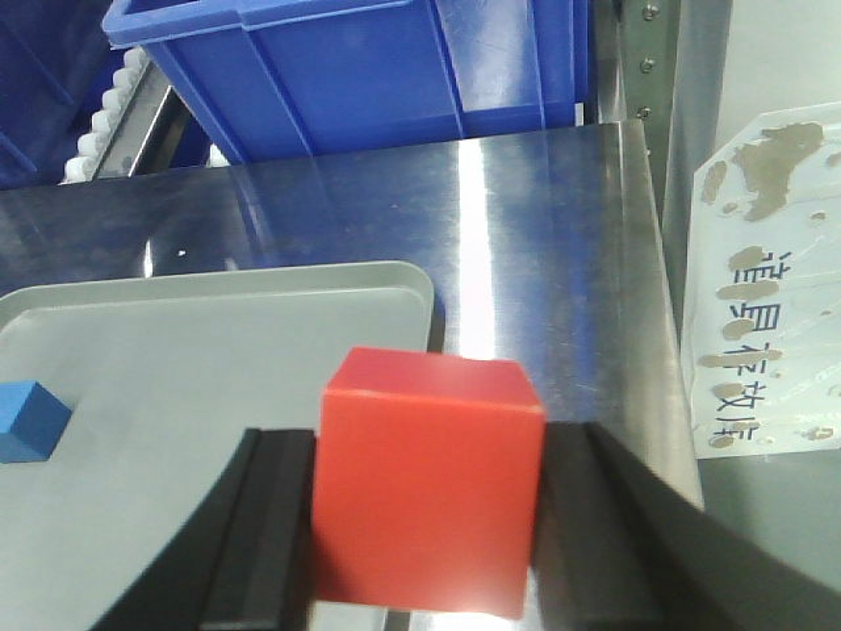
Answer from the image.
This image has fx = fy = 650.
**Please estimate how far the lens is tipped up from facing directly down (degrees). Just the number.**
42

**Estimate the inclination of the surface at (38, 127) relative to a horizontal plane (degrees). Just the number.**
88

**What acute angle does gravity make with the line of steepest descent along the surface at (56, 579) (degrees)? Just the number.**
89

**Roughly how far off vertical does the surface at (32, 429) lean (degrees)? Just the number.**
3

